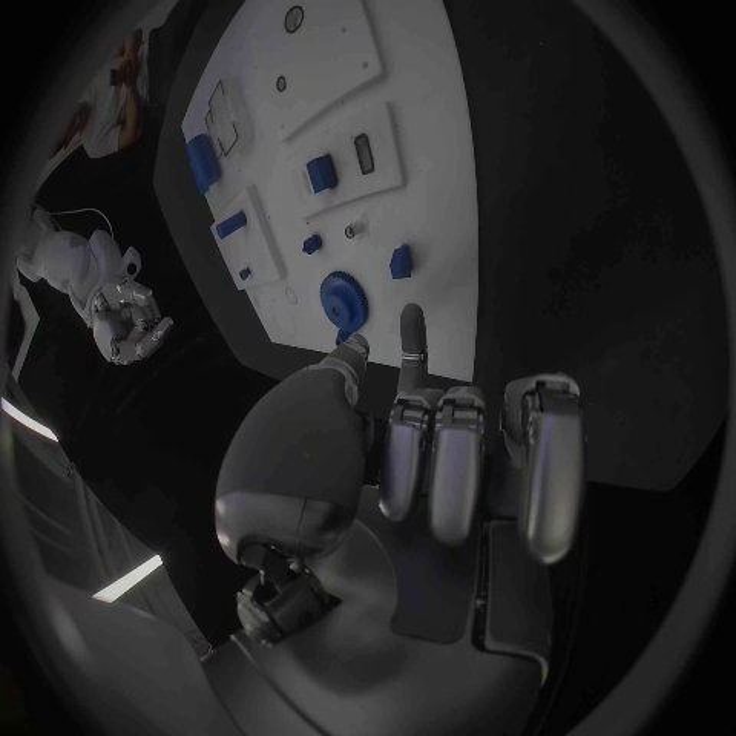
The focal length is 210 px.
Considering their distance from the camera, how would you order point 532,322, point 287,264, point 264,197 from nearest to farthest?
point 532,322, point 264,197, point 287,264

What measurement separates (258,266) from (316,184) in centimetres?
16.9

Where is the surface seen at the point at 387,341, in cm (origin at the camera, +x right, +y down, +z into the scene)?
(1.9, -2.7, 24.4)

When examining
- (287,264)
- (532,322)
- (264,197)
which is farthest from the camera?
(287,264)

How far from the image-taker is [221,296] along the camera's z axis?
0.441 meters

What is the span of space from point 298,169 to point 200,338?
1.297 m

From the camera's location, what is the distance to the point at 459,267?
152 millimetres

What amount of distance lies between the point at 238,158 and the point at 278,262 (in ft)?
0.418

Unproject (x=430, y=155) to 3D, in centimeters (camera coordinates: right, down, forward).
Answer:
(4.1, -11.9, 11.2)

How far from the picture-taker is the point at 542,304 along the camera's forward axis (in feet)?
0.440

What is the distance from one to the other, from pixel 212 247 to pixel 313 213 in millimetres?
326

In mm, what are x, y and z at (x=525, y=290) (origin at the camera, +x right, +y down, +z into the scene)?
(125, -51, 138)

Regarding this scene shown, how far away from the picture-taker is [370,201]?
155 millimetres

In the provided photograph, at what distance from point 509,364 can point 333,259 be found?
20.2cm

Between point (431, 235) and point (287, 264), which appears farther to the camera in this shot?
point (287, 264)

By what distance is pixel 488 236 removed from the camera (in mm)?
132

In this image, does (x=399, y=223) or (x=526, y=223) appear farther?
(x=399, y=223)

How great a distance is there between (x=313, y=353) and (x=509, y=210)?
12.78 inches

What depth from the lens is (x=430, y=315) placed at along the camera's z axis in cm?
19.3

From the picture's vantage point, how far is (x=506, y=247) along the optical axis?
128 mm

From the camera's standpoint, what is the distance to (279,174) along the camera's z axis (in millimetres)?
172

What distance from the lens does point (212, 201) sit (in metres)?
0.243

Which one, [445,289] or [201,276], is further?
[201,276]
